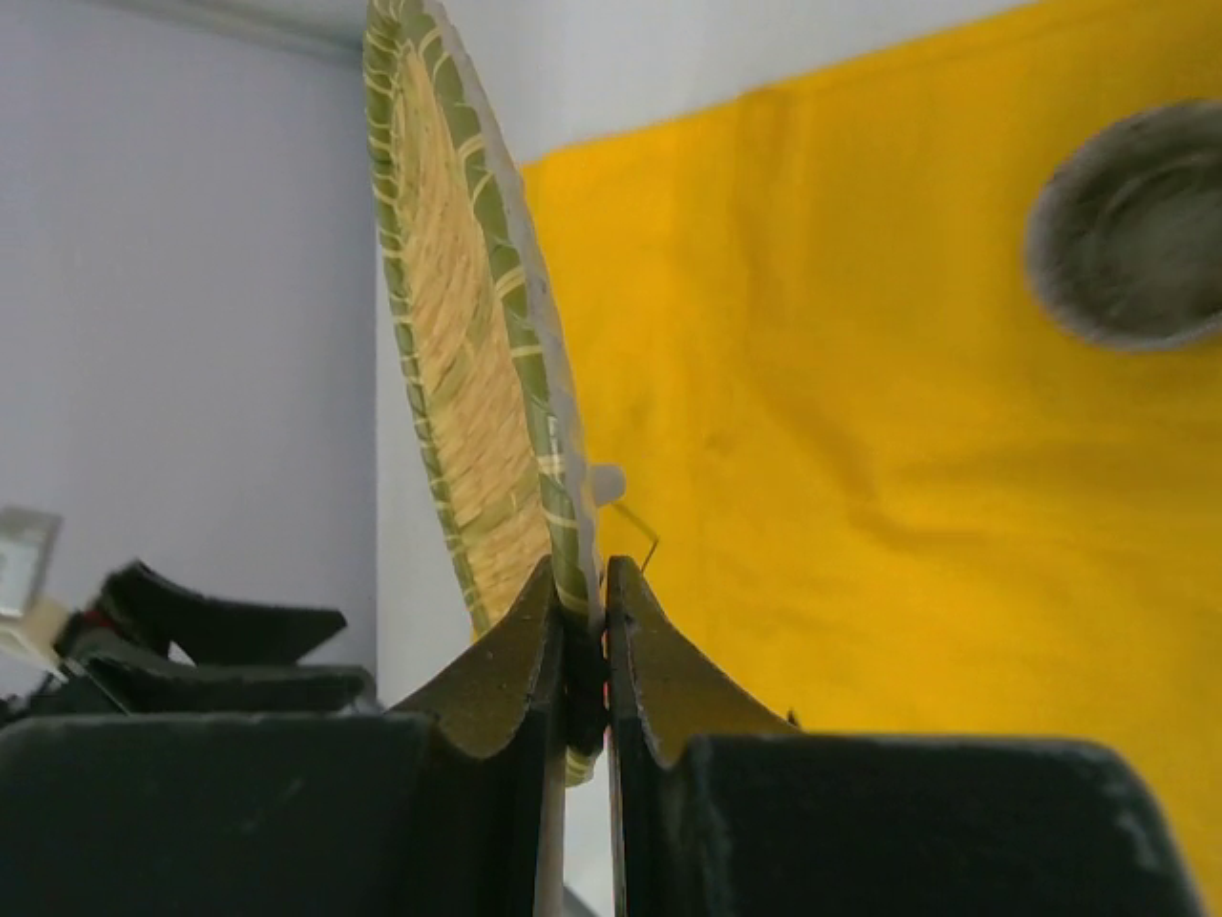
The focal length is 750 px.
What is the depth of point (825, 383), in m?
0.350
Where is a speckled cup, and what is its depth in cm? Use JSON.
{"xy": [1127, 220], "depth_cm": 24.7}
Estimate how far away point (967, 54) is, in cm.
29.2
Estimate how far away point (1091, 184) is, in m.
0.236
